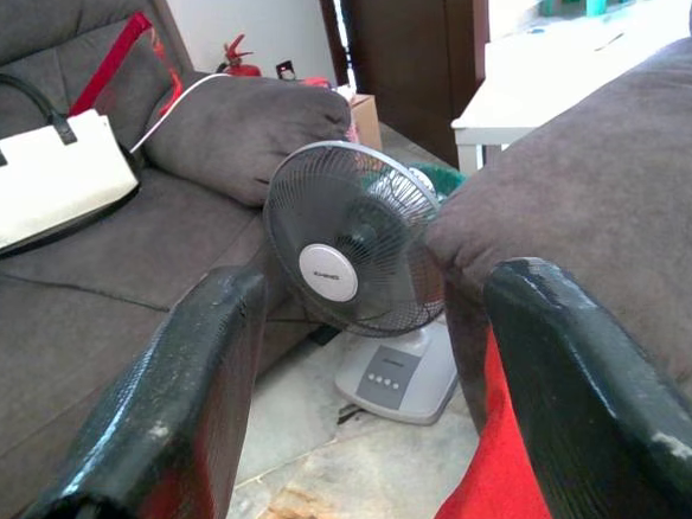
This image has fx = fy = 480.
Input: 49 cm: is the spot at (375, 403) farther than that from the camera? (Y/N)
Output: Y
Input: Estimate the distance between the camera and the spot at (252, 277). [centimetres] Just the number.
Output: 9.5
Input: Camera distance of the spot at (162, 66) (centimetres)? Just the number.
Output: 111.4
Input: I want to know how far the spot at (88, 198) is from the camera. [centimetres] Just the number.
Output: 93.2
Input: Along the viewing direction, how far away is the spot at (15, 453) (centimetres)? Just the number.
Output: 67.3
